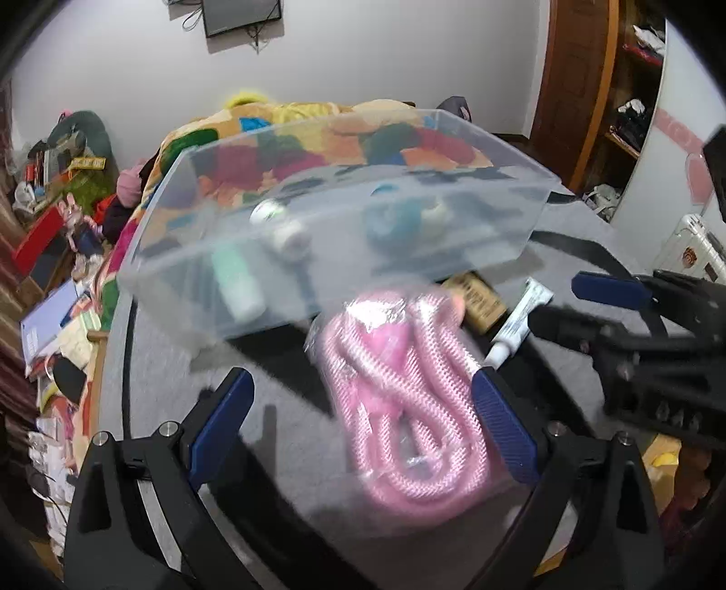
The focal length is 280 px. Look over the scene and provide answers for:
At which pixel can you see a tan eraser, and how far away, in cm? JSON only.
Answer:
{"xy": [481, 300], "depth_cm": 15.8}

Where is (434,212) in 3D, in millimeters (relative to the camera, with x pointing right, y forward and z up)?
(35, 130, 40)

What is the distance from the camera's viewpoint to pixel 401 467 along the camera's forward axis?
3.67 inches

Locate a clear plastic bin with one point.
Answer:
(218,282)

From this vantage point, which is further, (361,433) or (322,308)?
(322,308)

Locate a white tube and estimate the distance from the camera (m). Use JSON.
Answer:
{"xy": [517, 325], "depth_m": 0.141}

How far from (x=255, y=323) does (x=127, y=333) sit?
0.387ft

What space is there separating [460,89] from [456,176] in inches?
73.43

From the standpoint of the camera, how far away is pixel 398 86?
1.385 metres

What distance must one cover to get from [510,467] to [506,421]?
17 millimetres

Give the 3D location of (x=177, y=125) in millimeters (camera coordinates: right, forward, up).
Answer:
(-1055, 1104, 954)

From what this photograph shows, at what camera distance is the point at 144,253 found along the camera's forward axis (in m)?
0.107

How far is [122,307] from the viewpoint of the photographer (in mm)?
171

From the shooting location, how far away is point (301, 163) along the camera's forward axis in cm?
23.3

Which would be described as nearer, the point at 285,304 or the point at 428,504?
the point at 428,504

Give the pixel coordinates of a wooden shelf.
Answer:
[623,145]

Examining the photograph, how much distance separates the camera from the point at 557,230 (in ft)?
0.712

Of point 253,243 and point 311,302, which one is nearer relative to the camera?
point 253,243

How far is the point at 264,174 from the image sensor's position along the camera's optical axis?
0.228 m

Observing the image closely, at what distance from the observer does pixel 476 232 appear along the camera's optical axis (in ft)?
0.505

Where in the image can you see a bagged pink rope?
[404,400]

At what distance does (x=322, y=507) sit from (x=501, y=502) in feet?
0.277
